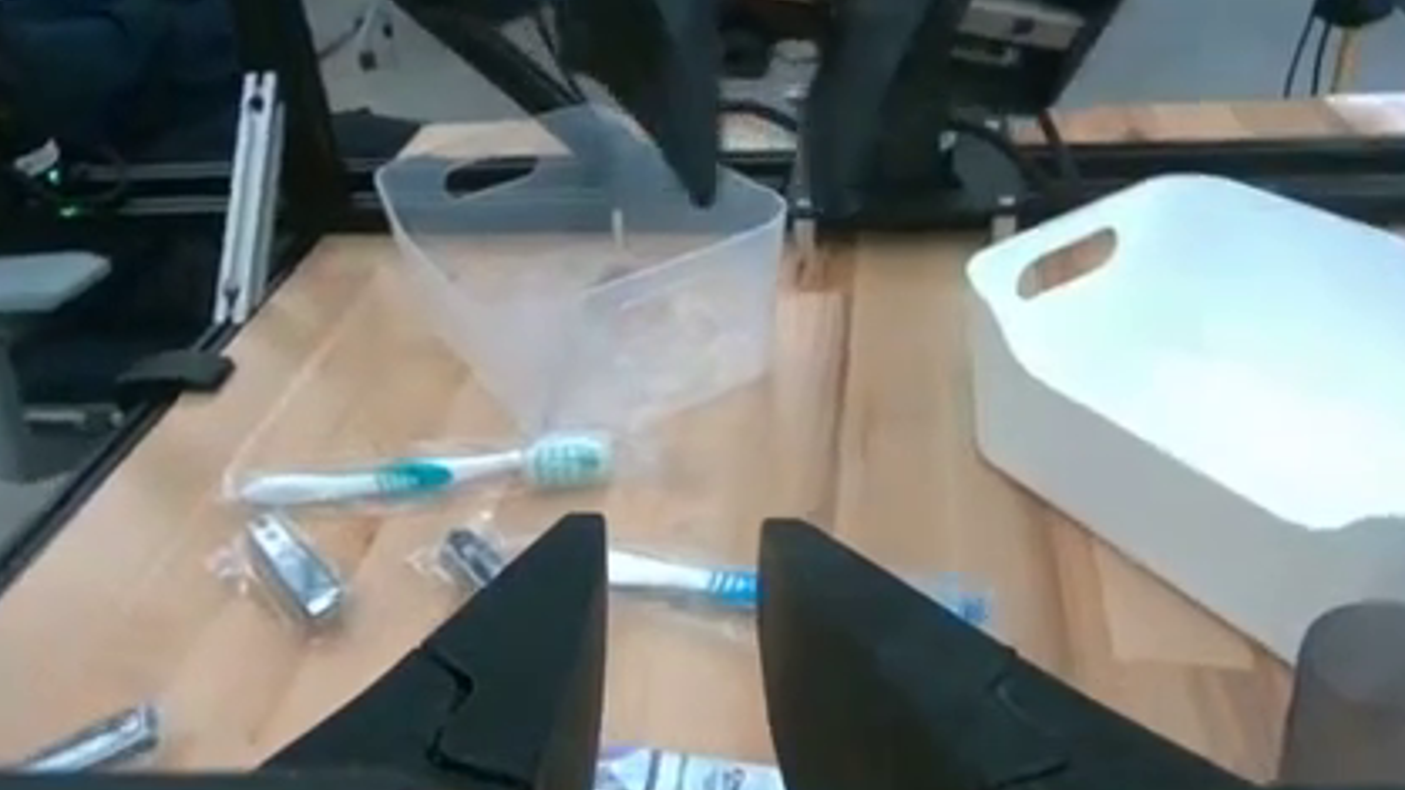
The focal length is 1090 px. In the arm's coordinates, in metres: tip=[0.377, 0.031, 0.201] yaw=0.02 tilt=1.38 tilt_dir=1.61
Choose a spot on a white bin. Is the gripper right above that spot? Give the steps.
White bin: pixel (1342, 418)
Spot straight below the gripper: below the picture
Offset right in the picture ≈ 0.256 m
Offset up in the picture ≈ 0.265 m
Picture right, in the arm's axes = (cos(yaw), sin(yaw)) = (cos(0.02), sin(0.02)) = (1.000, 0.020)
Picture up, in the arm's axes = (-sin(yaw), cos(yaw)) = (-0.020, 1.000)
Move = offset right × picture right + offset up × picture up = 0.256 × (1.000, 0.020) + 0.265 × (-0.020, 1.000) = (0.251, 0.270) m
New position = tip + move = (0.377, 0.031) + (0.251, 0.270) = (0.628, 0.301) m
Distance to move = √(0.251² + 0.270²) = 0.369 m
Lined up (within 0.02 m)? 0.369 ≥ 0.02, so no
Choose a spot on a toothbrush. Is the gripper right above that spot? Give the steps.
Toothbrush: pixel (566, 462)
Spot straight below the gripper: below the picture
Offset right in the picture ≈ -0.049 m
Offset up in the picture ≈ 0.289 m
Picture right, in the arm's axes = (cos(yaw), sin(yaw)) = (cos(0.02), sin(0.02)) = (1.000, 0.020)
Picture up, in the arm's axes = (-sin(yaw), cos(yaw)) = (-0.020, 1.000)
Move = offset right × picture right + offset up × picture up = -0.049 × (1.000, 0.020) + 0.289 × (-0.020, 1.000) = (-0.055, 0.288) m
New position = tip + move = (0.377, 0.031) + (-0.055, 0.288) = (0.322, 0.319) m
Distance to move = √((-0.055)² + 0.288²) = 0.293 m
Lined up (within 0.02 m)? 0.293 ≥ 0.02, so no
